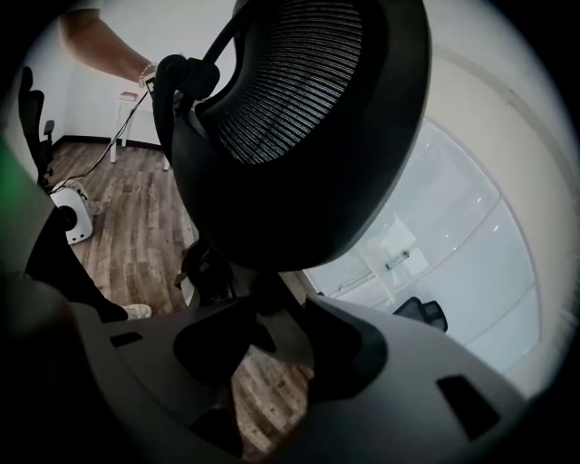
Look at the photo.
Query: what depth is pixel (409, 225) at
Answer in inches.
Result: 41.9 inches
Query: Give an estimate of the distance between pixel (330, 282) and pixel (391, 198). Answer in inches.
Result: 43.4 inches
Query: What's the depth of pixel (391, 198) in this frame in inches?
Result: 45.7 inches
